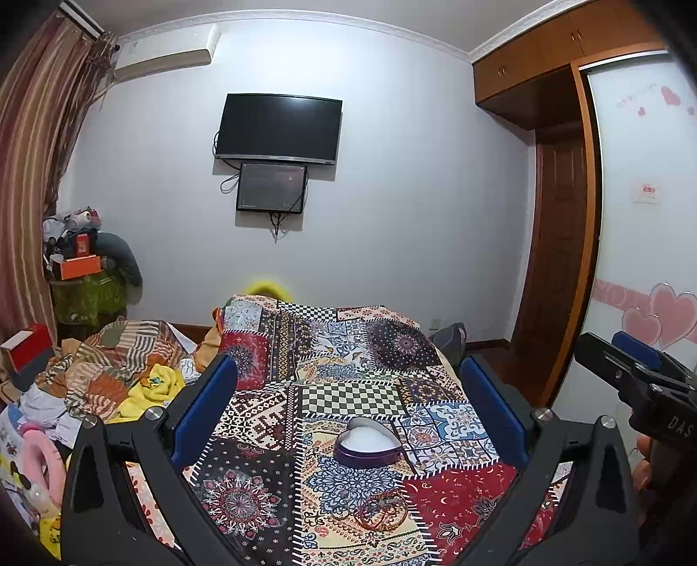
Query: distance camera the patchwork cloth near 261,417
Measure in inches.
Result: It's about 16.4 inches away.
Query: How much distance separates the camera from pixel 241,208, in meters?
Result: It's roughly 1.422 meters from the lens.
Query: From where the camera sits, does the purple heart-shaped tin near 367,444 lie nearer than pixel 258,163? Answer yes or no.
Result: yes
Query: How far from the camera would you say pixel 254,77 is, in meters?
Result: It's roughly 1.293 meters from the lens.
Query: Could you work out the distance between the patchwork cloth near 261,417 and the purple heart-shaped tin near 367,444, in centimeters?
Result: Looks like 19.5 centimeters.
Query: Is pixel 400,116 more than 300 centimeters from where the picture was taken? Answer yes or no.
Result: no
